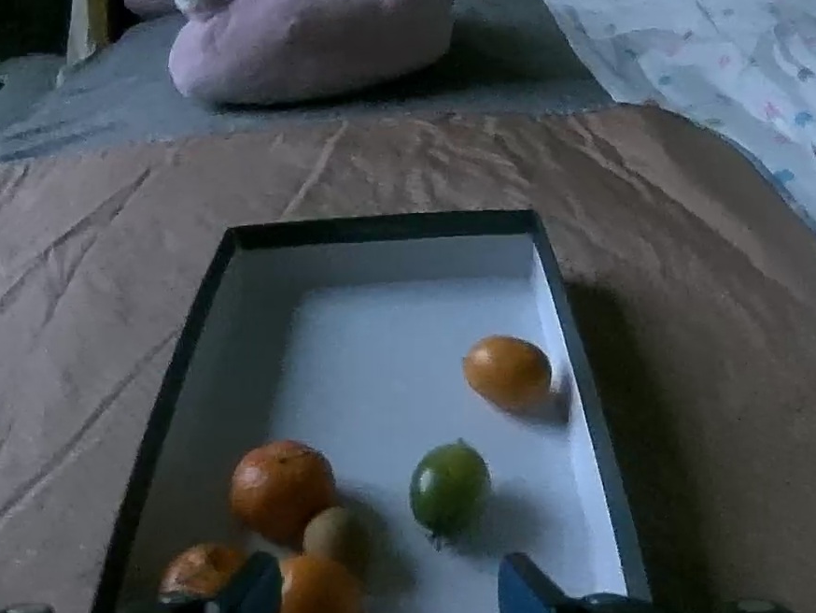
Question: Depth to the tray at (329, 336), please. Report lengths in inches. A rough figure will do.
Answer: 14 inches.

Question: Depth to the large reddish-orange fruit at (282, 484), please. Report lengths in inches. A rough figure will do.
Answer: 10 inches.

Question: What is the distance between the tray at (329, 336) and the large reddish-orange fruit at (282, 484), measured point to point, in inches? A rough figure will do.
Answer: 5 inches.

